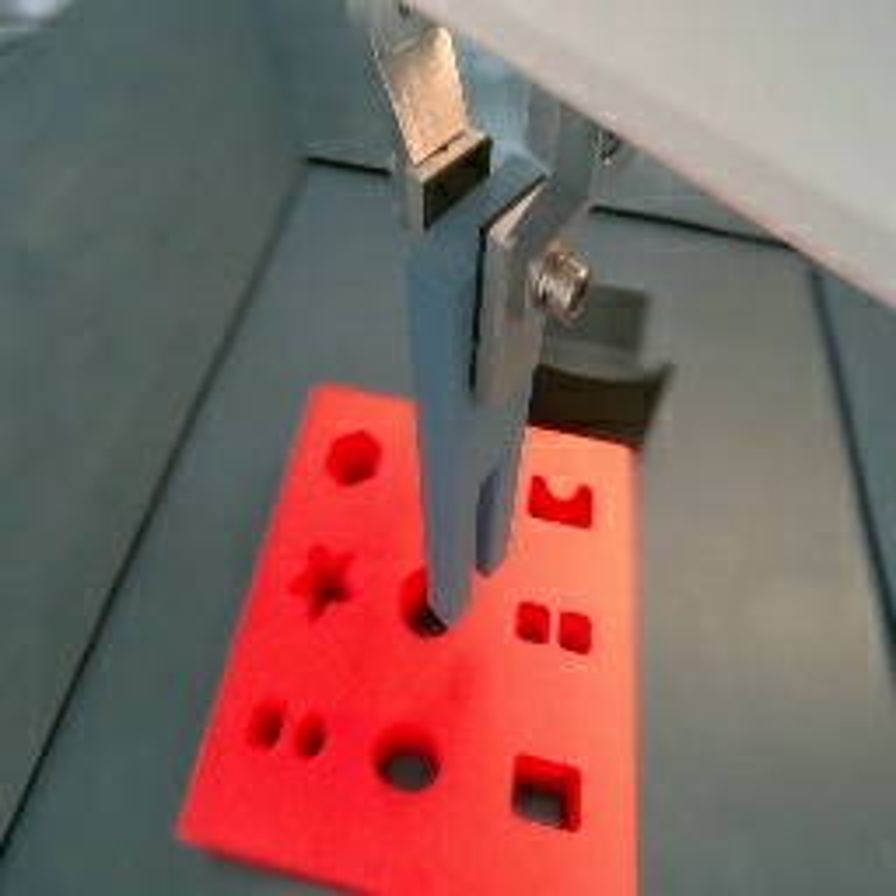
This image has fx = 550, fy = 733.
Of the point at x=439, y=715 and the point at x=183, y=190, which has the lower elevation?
The point at x=439, y=715
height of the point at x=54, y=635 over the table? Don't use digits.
One inch
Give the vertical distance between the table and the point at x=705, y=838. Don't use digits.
Zero inches
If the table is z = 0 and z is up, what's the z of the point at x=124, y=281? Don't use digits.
Three inches
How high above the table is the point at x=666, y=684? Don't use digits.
Zero inches
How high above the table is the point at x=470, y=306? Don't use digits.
Eleven inches
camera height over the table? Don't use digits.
Fourteen inches
